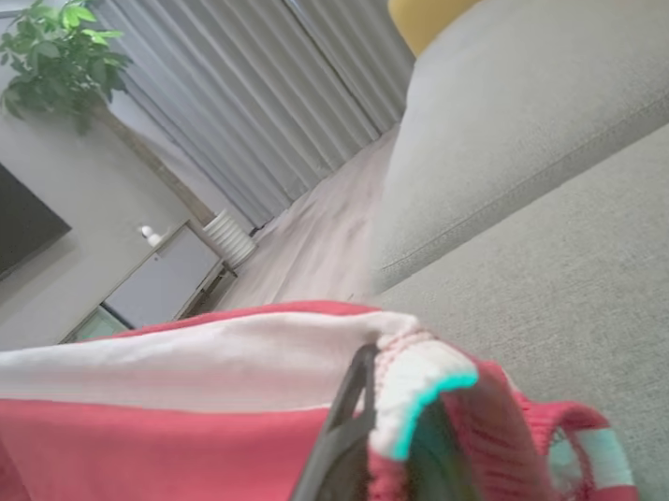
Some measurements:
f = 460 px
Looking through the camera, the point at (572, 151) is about 0.47 m away.
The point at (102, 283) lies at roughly 2.80 m from the camera.
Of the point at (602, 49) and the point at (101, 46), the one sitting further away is the point at (101, 46).
